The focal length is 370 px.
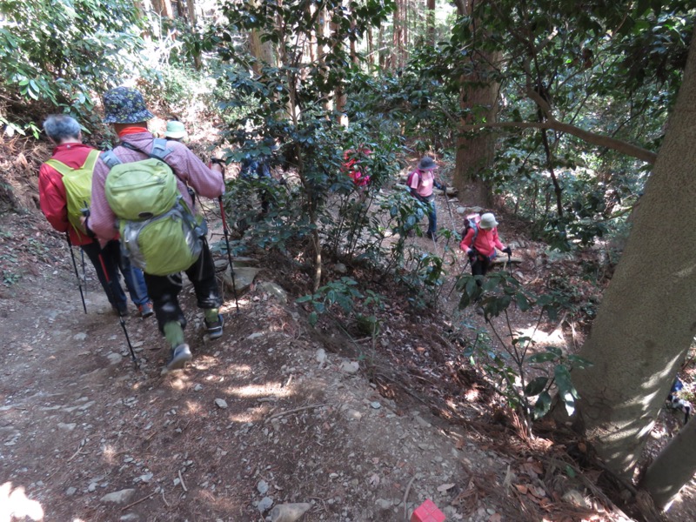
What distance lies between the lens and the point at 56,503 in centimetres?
219

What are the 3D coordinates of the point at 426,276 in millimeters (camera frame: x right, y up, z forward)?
(1284, -248, 6059)

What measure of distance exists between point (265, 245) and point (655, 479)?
169 inches

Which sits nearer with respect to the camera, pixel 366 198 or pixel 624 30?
pixel 624 30

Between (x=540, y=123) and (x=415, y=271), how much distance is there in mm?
2917

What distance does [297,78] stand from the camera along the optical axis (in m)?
3.83

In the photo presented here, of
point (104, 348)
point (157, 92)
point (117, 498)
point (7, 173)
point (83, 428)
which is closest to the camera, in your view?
point (117, 498)

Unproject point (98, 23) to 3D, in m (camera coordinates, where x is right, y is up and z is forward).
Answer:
(-4.84, 4.62, 7.21)

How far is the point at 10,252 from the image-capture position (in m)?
5.11

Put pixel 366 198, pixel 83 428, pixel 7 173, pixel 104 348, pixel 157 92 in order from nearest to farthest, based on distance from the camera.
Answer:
1. pixel 83 428
2. pixel 104 348
3. pixel 366 198
4. pixel 7 173
5. pixel 157 92

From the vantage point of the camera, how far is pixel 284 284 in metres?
4.54

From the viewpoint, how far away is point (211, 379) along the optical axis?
10.2ft

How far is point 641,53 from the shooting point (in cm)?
340

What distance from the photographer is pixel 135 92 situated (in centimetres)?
273

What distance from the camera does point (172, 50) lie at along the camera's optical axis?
12039 mm

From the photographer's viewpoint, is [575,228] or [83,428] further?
[575,228]

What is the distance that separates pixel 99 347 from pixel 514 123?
4727mm

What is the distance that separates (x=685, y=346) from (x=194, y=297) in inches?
171

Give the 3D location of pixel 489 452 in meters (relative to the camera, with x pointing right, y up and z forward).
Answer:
(1.03, -1.40, 2.71)

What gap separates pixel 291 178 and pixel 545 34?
11.1 feet

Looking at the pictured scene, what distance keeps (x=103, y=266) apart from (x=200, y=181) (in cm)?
141

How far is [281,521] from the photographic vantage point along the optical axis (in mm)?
2111

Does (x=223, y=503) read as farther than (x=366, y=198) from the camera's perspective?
No
